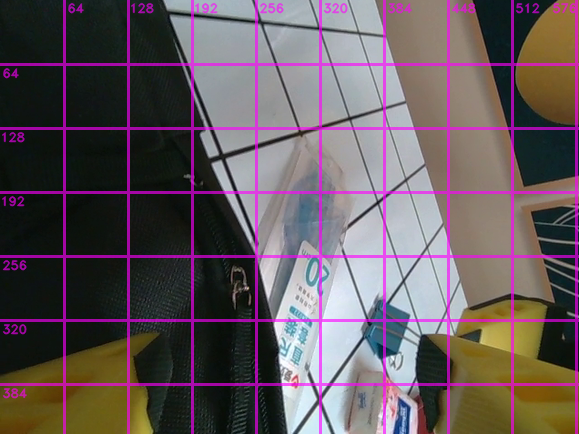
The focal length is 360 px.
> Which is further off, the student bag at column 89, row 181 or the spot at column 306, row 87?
the spot at column 306, row 87
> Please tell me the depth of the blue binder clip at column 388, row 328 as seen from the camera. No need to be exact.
349 millimetres
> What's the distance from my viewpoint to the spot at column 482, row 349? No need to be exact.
79 millimetres
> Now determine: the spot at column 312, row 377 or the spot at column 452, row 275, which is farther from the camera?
the spot at column 452, row 275
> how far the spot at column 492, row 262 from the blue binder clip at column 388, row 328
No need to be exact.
382 millimetres
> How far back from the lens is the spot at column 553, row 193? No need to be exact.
549 millimetres
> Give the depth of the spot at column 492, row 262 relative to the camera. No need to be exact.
629 millimetres
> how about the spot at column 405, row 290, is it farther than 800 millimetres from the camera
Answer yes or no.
no
